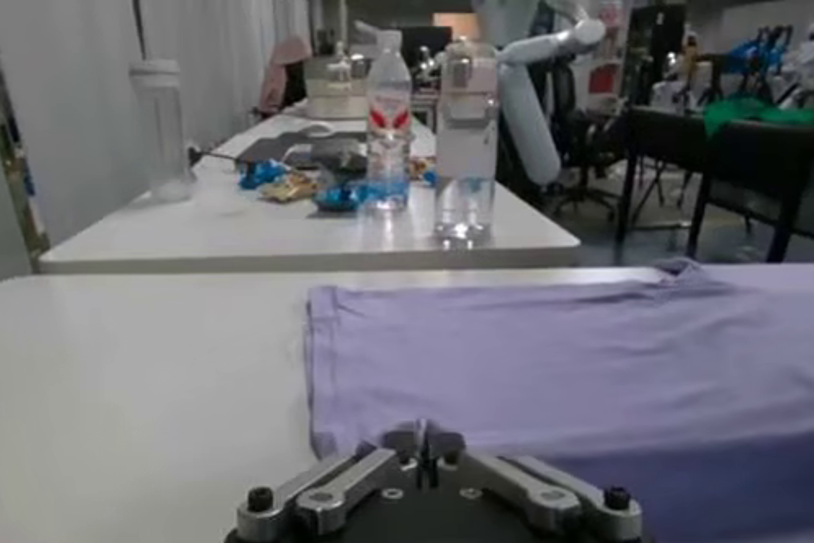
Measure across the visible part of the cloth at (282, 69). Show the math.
Physical span ≈ 65.1 cm
Endpoints: (260, 108), (301, 38)
Span in pixels = sqrt((301 - 260)^2 + (108 - 38)^2) = 81 px
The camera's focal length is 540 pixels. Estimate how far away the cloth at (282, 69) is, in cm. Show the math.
Depth = focal length * physical span / span in pixels = 540 * 65.1 / 81 = 434.0 cm
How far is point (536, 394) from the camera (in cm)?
32.7
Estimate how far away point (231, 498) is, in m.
0.251
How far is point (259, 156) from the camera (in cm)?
110.4
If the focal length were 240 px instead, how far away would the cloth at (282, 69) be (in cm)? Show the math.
Depth = focal length * physical span / span in pixels = 240 * 65.1 / 81 = 192.9 cm
